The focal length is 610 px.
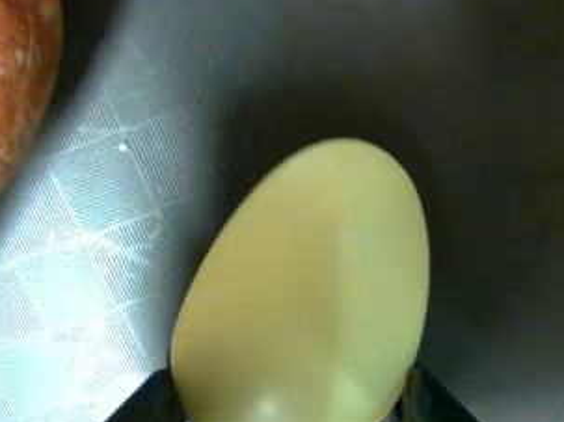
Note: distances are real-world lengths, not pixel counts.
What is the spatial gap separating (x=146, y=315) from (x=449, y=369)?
0.157 feet

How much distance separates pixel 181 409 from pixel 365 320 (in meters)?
0.030

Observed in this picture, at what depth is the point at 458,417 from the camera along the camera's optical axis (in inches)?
2.99

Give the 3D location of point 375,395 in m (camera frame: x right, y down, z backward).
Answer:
(0.013, 0.026, -0.086)

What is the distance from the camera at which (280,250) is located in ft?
0.266

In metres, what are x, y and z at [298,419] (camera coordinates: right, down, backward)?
(0.002, 0.029, -0.085)

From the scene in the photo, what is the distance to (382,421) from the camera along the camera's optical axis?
90mm

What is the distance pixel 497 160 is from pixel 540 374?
0.036 m

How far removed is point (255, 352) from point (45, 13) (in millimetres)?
50

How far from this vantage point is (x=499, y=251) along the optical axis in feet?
0.291

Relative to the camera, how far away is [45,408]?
9.9cm

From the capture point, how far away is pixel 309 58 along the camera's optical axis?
8.1 centimetres

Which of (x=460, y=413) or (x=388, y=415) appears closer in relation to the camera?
(x=460, y=413)

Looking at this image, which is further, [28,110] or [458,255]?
[458,255]

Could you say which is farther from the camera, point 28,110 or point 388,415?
point 388,415

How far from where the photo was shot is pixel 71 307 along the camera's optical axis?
9.3cm

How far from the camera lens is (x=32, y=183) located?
87 millimetres
